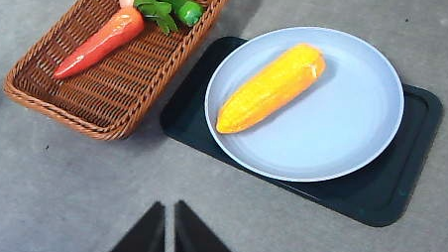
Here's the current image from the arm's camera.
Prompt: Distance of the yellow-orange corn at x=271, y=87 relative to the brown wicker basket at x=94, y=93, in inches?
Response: Somewhere around 8.8 in.

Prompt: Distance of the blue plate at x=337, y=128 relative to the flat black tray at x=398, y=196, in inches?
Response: Somewhere around 3.4 in.

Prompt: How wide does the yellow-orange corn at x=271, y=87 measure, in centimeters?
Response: Roughly 4.4 cm.

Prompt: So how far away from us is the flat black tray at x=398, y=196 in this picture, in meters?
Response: I'd estimate 0.405 m.

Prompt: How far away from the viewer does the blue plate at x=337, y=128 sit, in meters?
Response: 0.458 m from the camera.

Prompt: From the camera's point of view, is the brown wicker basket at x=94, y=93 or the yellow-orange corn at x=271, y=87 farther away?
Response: I think the brown wicker basket.

